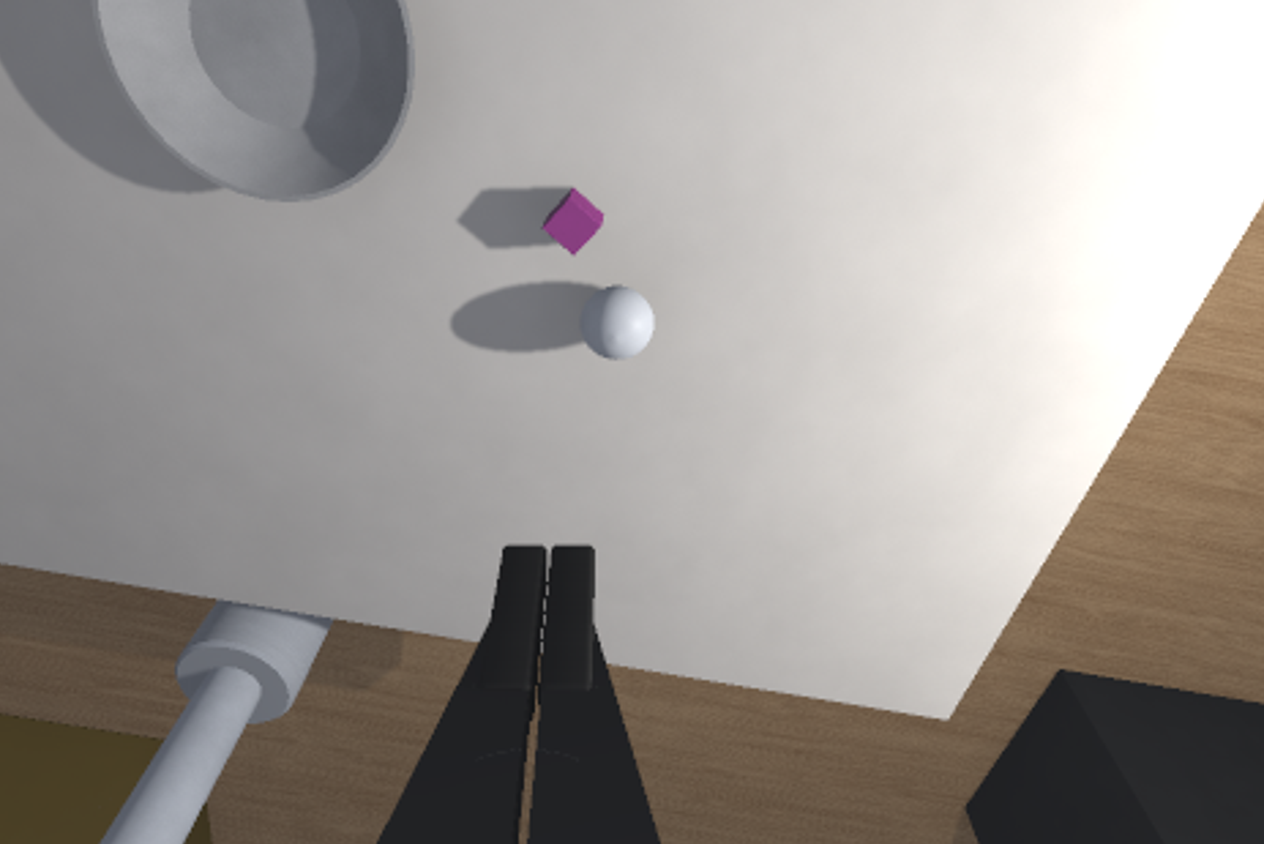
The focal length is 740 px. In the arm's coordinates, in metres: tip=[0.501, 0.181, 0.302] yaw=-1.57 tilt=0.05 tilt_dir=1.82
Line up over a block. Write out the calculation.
Block: at (574, 222)
Where the gripper would land: (610, 202)
Offset right in the picture ≈ -0.017 m
Offset up in the picture ≈ -0.005 m
Picture right, in the arm's axes = (cos(yaw), sin(yaw)) = (cos(-1.57), sin(-1.57)) = (0.001, -1.000)
Picture up, in the arm's axes = (-sin(yaw), cos(yaw)) = (1.000, 0.001)
Move = offset right × picture right + offset up × picture up = -0.017 × (0.001, -1.000) + (-0.005) × (1.000, 0.001) = (-0.005, 0.017) m
New position = tip + move = (0.501, 0.181) + (-0.005, 0.017) = (0.496, 0.198) m
Distance to move = √((-0.005)² + 0.017²) = 0.018 m
Lined up already (within 0.02 m)? 0.018 < 0.02, so yes
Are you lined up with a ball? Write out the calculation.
Ball: at (615, 323)
Where the gripper would land: (610, 202)
Offset right in the picture ≈ 0.005 m
Offset up in the picture ≈ -0.052 m
Picture right, in the arm's axes = (cos(yaw), sin(yaw)) = (cos(-1.57), sin(-1.57)) = (0.001, -1.000)
Picture up, in the arm's axes = (-sin(yaw), cos(yaw)) = (1.000, 0.001)
Move = offset right × picture right + offset up × picture up = 0.005 × (0.001, -1.000) + (-0.052) × (1.000, 0.001) = (-0.052, -0.005) m
New position = tip + move = (0.501, 0.181) + (-0.052, -0.005) = (0.449, 0.176) m
Distance to move = √((-0.052)² + (-0.005)²) = 0.052 m
Lined up (within 0.02 m)? 0.052 ≥ 0.02, so no
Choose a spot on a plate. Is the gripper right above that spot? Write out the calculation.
Plate: at (252, 23)
Where the gripper would land: (610, 202)
Offset right in the picture ≈ -0.172 m
Offset up in the picture ≈ 0.083 m
Picture right, in the arm's axes = (cos(yaw), sin(yaw)) = (cos(-1.57), sin(-1.57)) = (0.001, -1.000)
Picture up, in the arm's axes = (-sin(yaw), cos(yaw)) = (1.000, 0.001)
Move = offset right × picture right + offset up × picture up = -0.172 × (0.001, -1.000) + 0.083 × (1.000, 0.001) = (0.083, 0.172) m
New position = tip + move = (0.501, 0.181) + (0.083, 0.172) = (0.584, 0.353) m
Distance to move = √(0.083² + 0.172²) = 0.191 m
Lined up (within 0.02 m)? 0.191 ≥ 0.02, so no
